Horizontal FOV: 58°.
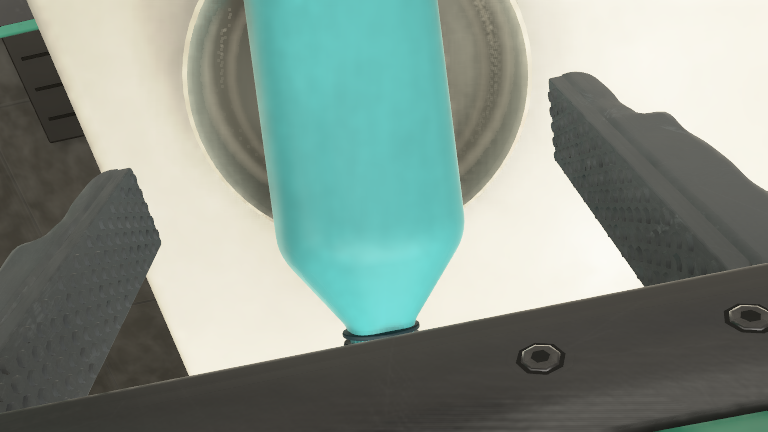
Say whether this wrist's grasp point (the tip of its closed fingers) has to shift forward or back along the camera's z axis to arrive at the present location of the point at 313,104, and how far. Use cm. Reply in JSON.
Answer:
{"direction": "forward", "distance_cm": 2.7}

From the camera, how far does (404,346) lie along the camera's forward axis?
75 mm

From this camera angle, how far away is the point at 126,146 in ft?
1.011

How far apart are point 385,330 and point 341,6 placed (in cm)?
10.7

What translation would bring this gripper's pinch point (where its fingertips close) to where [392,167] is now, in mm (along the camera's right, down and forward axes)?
(13, -1, 32)

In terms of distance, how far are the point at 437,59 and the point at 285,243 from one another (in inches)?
3.09

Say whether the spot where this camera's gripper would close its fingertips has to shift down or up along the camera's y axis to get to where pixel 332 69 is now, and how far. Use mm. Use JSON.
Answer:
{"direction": "up", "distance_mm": 31}

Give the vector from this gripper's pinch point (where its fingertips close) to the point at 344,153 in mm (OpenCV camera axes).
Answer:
(-2, -5, 28)

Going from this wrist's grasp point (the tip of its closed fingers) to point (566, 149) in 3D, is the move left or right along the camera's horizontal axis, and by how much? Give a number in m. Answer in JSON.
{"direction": "right", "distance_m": 0.055}

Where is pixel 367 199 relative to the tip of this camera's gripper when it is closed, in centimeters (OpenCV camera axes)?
(0.5, 0.9, 3.0)

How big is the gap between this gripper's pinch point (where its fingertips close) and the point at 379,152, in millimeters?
32

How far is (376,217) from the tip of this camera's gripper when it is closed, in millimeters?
34

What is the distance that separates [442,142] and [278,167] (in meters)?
0.054

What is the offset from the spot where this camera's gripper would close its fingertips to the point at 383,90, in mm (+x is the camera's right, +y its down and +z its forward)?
(10, -25, 31)

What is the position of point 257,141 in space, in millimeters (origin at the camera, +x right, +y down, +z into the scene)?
(-53, -31, 288)

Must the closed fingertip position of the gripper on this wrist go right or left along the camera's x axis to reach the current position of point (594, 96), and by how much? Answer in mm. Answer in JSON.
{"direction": "right", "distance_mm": 58}

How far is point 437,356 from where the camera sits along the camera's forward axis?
72mm

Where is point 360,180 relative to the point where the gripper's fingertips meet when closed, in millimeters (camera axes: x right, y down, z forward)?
(3, 3, 29)

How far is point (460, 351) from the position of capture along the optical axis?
0.072m

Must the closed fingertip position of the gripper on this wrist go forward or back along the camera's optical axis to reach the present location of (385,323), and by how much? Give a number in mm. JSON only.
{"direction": "forward", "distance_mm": 51}
